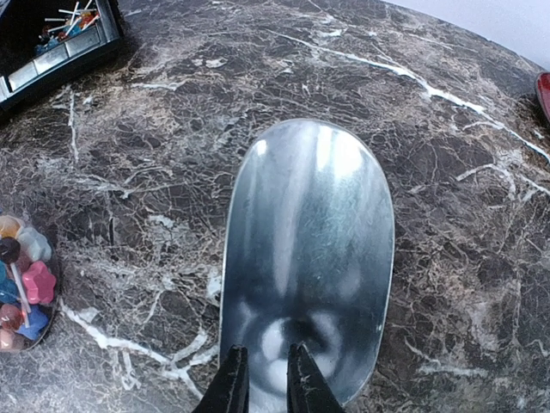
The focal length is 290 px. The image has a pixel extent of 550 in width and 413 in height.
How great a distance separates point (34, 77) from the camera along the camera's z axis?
0.171 metres

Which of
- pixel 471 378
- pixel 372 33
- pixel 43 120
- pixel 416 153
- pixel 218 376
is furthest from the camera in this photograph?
pixel 372 33

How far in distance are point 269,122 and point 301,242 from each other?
0.107 meters

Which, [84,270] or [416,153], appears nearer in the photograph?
[84,270]

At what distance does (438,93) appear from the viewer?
0.193 meters

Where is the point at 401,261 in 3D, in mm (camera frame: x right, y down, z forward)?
(71, 29, 142)

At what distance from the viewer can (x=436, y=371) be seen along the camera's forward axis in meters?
0.117

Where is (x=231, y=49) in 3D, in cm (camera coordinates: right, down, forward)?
(-2.9, -12.8, 21.5)

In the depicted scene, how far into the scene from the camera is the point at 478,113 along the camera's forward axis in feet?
0.611

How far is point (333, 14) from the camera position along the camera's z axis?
23.9cm

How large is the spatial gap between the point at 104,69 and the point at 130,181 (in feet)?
0.437

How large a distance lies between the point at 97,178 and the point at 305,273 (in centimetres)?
14.7

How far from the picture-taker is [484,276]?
0.136 metres

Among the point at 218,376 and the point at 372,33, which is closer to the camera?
the point at 218,376

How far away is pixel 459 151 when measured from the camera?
0.171 m

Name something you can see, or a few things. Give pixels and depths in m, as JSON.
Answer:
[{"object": "part-filled jar", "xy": [21, 285], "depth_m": 0.113}]

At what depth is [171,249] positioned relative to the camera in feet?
0.487

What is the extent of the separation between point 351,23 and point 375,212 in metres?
0.224
